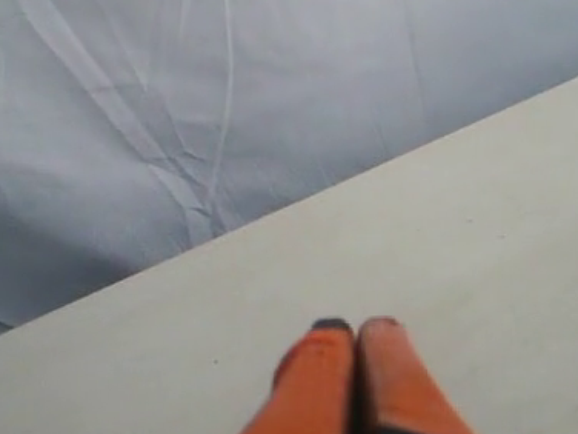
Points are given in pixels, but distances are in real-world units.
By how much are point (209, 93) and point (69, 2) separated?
0.462ft

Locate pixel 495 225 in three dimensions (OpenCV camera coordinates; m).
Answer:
(0.156, 0.007, 0.562)

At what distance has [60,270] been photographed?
74.6 centimetres

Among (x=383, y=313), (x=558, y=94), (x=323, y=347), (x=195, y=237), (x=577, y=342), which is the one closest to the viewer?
(x=323, y=347)

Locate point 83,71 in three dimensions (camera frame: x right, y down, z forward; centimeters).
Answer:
(-16.7, -11.9, 63.1)

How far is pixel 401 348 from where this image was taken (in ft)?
0.338

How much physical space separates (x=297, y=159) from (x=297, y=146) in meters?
0.015

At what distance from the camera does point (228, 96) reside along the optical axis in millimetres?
688

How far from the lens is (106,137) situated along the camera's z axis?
0.675 m

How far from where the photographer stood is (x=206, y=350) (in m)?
0.532

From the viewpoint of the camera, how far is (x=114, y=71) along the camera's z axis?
2.098 feet

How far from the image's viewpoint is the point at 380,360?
0.328 feet

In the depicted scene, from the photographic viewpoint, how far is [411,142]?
0.797 metres

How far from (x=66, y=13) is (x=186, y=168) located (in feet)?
0.604

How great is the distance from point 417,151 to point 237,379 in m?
0.265

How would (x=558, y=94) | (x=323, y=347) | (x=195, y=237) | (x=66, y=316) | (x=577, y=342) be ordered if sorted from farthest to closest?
1. (x=195, y=237)
2. (x=558, y=94)
3. (x=66, y=316)
4. (x=577, y=342)
5. (x=323, y=347)

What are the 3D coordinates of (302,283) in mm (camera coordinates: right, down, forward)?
(10, 49, 560)

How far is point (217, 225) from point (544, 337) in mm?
389

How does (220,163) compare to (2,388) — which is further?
(220,163)

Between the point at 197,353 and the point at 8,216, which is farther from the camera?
the point at 8,216

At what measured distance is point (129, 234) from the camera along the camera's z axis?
0.744 m

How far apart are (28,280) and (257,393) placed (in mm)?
342

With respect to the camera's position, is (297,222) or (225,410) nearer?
(225,410)
